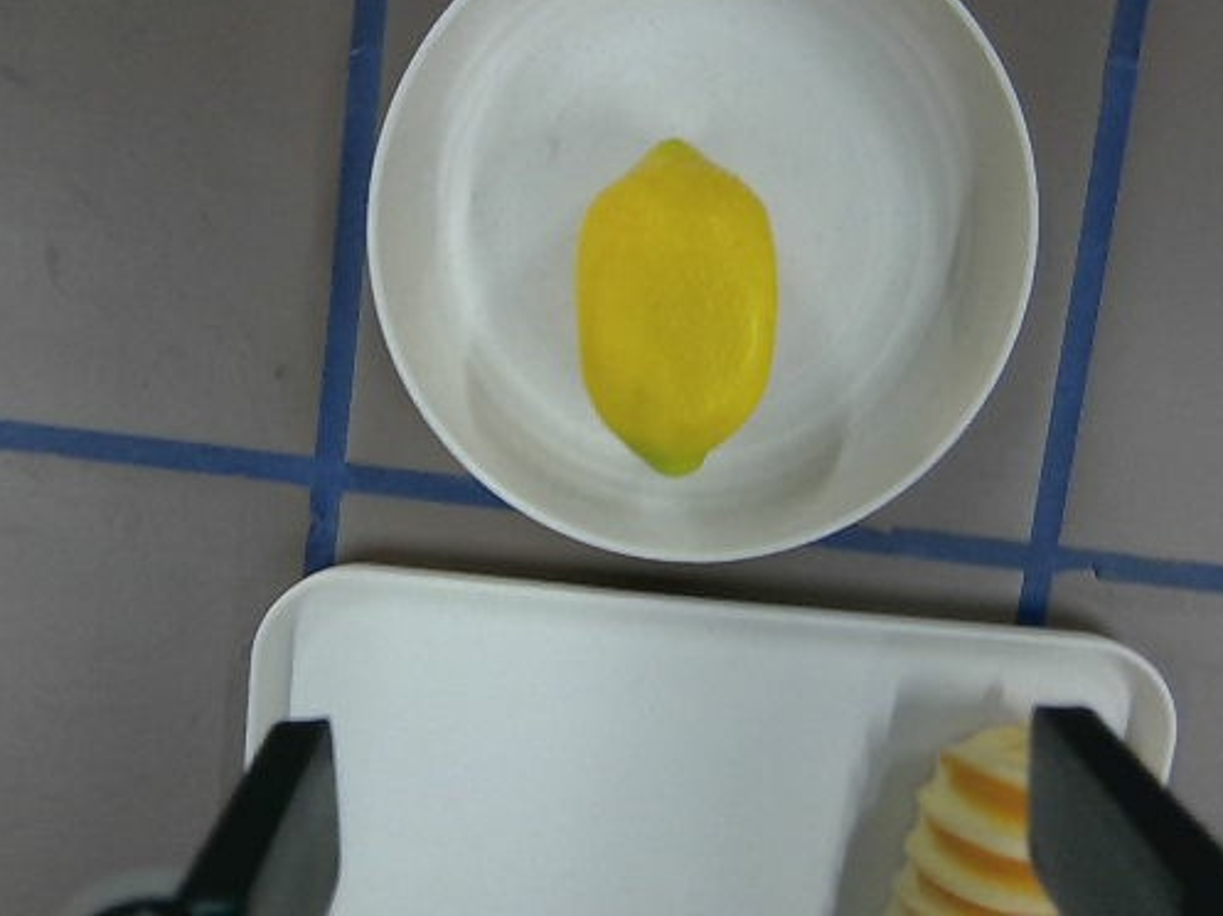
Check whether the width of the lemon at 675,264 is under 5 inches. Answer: yes
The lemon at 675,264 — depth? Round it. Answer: 12 inches
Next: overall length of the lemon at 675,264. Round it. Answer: 4 inches
